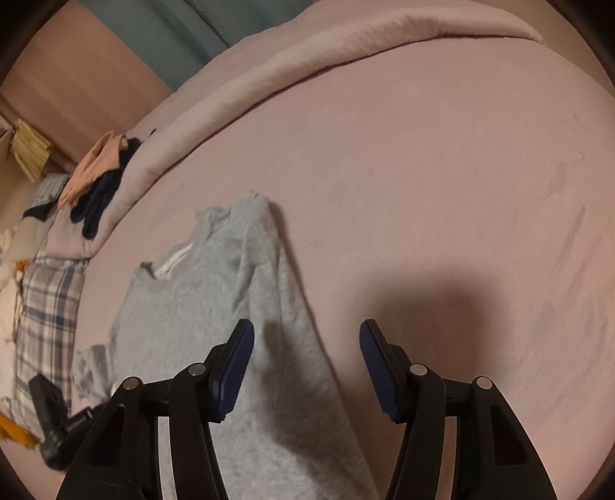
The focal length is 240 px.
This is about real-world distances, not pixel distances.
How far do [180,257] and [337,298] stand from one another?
0.679 feet

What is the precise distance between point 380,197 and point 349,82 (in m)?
0.24

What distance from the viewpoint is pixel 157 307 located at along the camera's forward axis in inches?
9.87

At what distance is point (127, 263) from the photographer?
0.38m

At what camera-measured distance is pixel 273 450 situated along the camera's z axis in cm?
12.5

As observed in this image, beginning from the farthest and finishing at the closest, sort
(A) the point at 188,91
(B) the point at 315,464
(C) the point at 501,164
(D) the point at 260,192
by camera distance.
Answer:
(A) the point at 188,91, (D) the point at 260,192, (C) the point at 501,164, (B) the point at 315,464

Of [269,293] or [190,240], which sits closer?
[269,293]

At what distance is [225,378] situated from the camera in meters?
0.07

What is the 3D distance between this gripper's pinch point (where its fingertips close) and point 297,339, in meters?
0.03

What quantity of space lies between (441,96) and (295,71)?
25.5 cm

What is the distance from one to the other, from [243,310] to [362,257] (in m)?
0.10

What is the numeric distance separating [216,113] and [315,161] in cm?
28.1

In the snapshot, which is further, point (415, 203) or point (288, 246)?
point (288, 246)

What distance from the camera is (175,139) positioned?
0.39m

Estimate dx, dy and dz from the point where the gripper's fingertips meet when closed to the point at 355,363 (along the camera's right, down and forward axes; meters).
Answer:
(0.027, 0.023, 0.002)

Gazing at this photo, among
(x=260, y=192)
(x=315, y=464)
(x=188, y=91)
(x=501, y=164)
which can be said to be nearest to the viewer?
(x=315, y=464)

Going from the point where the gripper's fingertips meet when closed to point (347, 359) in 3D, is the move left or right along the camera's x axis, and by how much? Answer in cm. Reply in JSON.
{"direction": "right", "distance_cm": 2.3}

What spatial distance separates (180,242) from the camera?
11.23 inches

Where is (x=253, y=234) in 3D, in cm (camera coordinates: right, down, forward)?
(-4.8, -2.6, 20.4)

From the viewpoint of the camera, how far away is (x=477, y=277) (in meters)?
0.12

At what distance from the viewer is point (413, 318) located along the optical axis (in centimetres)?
12.8

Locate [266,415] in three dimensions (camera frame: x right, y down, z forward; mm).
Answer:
(-28, 103, 136)

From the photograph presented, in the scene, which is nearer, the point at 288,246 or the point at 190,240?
the point at 288,246

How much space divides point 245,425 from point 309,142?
0.28 m

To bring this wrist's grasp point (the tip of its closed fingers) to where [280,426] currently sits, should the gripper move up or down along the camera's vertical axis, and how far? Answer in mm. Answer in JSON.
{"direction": "down", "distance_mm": 70}

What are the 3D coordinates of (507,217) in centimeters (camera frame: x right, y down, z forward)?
(13.7, -3.2, 11.7)

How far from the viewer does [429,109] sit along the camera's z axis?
18.6cm
